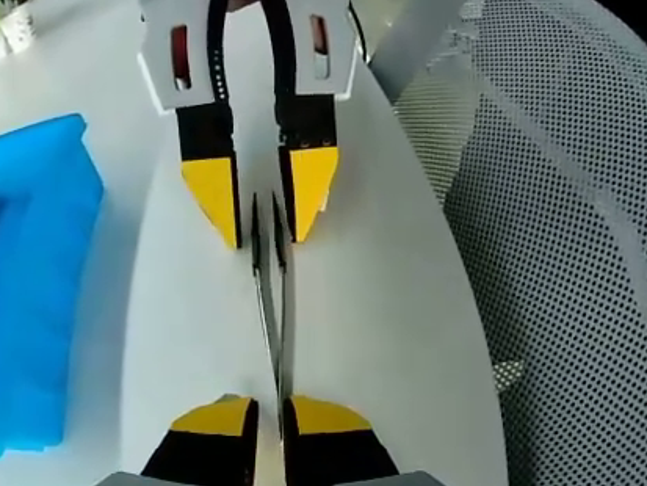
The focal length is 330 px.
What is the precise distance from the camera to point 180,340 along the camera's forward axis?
12.8 cm

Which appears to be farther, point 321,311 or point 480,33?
point 480,33

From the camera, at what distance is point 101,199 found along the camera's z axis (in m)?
0.16

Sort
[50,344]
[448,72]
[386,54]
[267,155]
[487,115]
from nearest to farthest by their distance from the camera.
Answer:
[50,344] → [267,155] → [487,115] → [448,72] → [386,54]

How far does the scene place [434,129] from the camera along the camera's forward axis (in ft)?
0.85

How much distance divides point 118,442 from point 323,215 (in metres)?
0.15

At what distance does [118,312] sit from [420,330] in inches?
5.56

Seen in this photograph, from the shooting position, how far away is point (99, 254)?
0.14 meters

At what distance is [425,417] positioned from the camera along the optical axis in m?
0.12

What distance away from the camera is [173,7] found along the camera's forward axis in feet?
0.29

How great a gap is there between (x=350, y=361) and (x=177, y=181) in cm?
13.6

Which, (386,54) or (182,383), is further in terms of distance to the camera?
(386,54)

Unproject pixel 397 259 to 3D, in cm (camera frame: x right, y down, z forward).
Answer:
(3.7, 0.8, 16.5)

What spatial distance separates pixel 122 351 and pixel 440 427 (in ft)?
0.47

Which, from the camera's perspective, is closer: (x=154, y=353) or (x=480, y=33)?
(x=154, y=353)

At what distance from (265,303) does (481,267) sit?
14.5cm

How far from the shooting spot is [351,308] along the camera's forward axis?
148mm

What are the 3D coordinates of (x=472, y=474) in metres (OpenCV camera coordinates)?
(0.072, 0.100, 0.110)

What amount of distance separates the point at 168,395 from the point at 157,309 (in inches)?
1.59

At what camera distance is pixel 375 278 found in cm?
15.7

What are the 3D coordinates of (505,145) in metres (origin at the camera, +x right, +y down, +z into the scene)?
(0.132, -0.069, 0.204)

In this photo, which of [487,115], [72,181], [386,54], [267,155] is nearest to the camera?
[72,181]

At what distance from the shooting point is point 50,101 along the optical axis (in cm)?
21.9
